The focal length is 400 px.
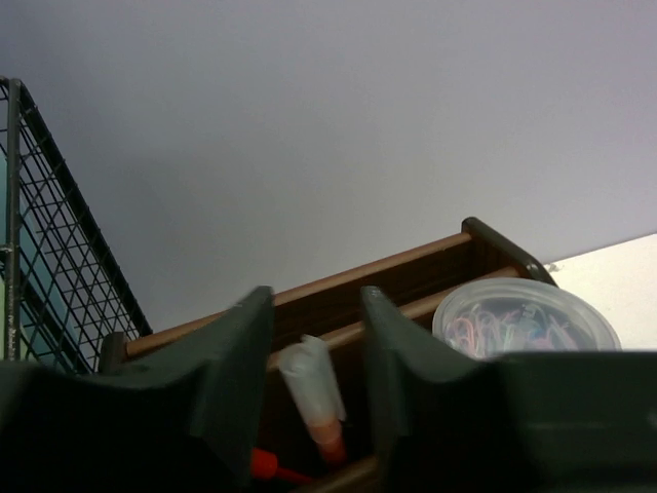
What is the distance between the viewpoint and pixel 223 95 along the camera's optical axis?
0.244m

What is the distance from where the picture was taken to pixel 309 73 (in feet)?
0.820

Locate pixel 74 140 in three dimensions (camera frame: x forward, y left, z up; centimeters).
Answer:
(23.7, 15.4, 6.6)

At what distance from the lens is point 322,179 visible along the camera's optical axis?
0.286 metres

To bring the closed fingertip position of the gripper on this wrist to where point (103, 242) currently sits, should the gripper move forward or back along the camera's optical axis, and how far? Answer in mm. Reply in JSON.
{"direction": "forward", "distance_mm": 64}

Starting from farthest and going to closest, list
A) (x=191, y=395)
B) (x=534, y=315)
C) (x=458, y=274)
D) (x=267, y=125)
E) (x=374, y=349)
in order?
(x=267, y=125), (x=458, y=274), (x=534, y=315), (x=374, y=349), (x=191, y=395)

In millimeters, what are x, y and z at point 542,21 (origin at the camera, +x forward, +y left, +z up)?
(268, -143, 156)

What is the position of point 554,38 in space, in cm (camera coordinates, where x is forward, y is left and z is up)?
(27.6, -15.6, 14.8)

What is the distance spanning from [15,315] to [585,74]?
0.368 meters

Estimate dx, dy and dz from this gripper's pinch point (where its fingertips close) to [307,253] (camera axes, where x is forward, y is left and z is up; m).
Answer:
(0.164, 0.013, 0.015)

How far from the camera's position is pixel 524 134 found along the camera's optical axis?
308mm

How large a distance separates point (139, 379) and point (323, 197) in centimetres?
23.9

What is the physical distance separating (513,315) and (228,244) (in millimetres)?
205

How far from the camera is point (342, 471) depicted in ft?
0.459

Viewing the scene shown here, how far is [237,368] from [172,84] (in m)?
0.202

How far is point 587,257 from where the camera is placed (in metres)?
0.380

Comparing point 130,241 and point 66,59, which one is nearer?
point 66,59

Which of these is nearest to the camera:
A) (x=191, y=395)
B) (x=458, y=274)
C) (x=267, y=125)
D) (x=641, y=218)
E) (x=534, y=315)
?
(x=191, y=395)

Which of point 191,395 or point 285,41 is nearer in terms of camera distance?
point 191,395

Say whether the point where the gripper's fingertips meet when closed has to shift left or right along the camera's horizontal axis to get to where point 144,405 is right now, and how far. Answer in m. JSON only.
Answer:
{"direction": "left", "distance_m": 0.017}

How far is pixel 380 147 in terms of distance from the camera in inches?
11.23

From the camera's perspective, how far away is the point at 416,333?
0.097 meters

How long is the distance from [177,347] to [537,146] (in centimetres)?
31.9

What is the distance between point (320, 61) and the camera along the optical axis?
24.8 cm

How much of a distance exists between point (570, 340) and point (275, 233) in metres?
0.208

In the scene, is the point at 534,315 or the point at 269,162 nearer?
the point at 534,315

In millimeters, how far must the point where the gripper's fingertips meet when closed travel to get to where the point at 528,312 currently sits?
80
